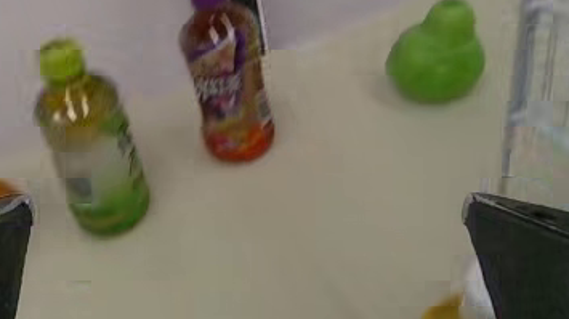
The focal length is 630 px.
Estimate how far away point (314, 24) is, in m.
0.835
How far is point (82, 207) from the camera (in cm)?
47.3
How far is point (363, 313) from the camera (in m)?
0.393
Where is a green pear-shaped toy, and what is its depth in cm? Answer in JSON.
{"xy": [435, 55], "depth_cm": 51.1}
